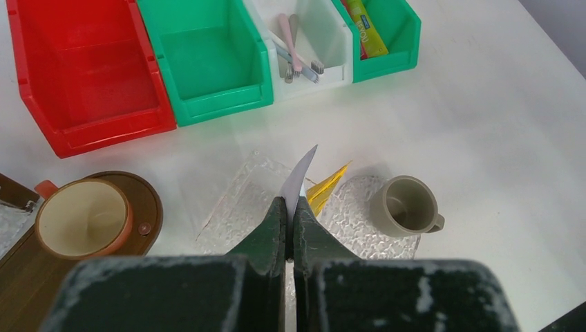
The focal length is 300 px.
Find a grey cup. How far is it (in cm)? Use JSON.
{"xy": [405, 216], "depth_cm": 36.5}
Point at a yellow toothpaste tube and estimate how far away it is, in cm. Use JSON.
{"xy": [375, 48], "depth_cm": 44.5}
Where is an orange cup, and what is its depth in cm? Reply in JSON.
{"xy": [84, 217], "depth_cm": 24.9}
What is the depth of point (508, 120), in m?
0.492
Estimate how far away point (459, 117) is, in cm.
47.1
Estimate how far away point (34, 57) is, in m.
0.300
